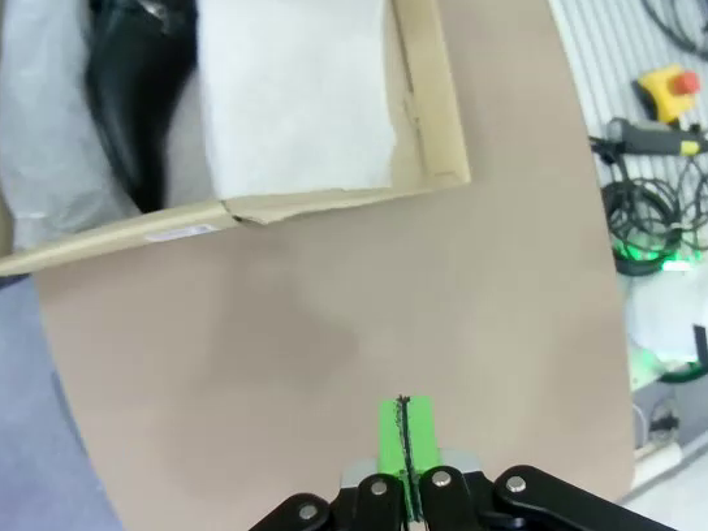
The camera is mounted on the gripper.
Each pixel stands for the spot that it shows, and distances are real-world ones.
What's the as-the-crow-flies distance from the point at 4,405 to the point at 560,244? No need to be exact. Around 61 inches
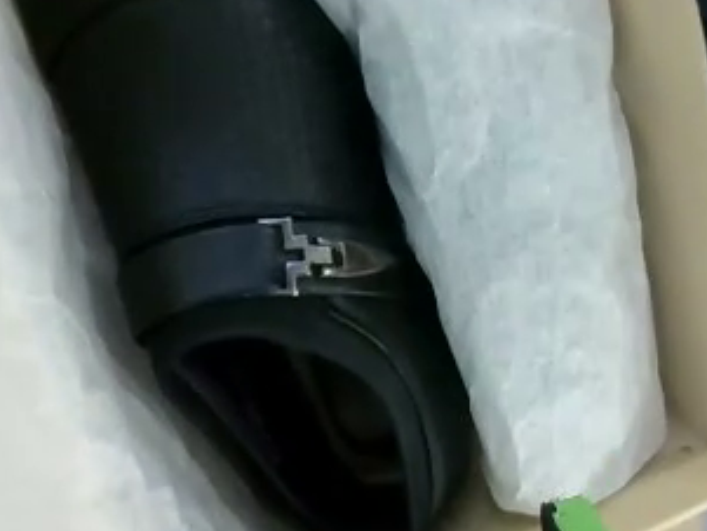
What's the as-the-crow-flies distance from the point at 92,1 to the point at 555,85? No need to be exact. Around 5 inches
